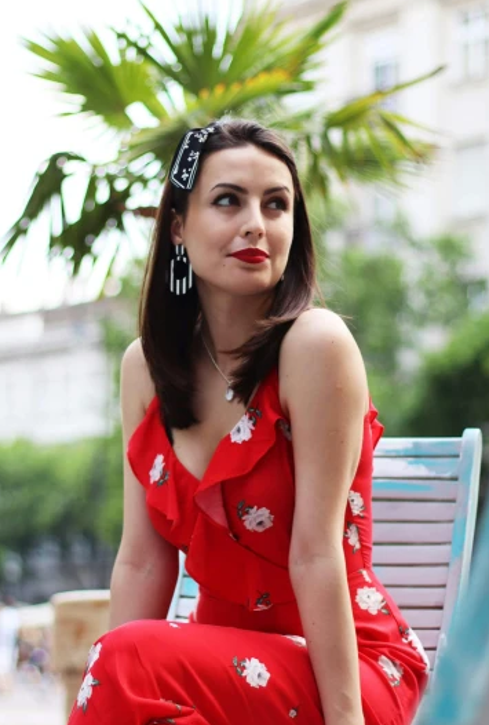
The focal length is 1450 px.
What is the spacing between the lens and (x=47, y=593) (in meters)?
60.5

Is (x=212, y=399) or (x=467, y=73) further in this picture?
(x=467, y=73)

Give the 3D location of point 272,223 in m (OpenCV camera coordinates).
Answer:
(0.05, -0.24, 2.49)

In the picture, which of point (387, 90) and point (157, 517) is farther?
point (387, 90)

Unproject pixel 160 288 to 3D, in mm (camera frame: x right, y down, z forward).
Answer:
(-158, -138, 2710)

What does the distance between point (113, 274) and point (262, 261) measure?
4.61 m

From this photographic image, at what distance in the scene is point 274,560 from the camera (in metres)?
2.30

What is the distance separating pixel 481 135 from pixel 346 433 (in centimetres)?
3801

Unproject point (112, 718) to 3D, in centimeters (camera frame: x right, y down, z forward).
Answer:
(-17, 45, 183)

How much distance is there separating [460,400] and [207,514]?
28.7 meters

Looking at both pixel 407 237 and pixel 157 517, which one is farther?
pixel 407 237

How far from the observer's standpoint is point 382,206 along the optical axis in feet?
134

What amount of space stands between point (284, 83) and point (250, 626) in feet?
15.2

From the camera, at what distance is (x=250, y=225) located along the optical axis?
246cm

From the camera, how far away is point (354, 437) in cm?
229

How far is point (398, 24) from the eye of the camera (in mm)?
42764

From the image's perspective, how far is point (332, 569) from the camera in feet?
7.17

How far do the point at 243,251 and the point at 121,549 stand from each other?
1.86ft

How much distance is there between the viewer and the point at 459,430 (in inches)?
1199

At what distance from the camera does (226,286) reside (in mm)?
2502

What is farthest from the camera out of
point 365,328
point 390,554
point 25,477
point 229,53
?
point 25,477

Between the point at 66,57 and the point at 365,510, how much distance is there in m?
4.79

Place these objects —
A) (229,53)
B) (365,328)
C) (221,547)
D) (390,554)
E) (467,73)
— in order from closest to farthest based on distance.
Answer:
(221,547) < (390,554) < (229,53) < (365,328) < (467,73)
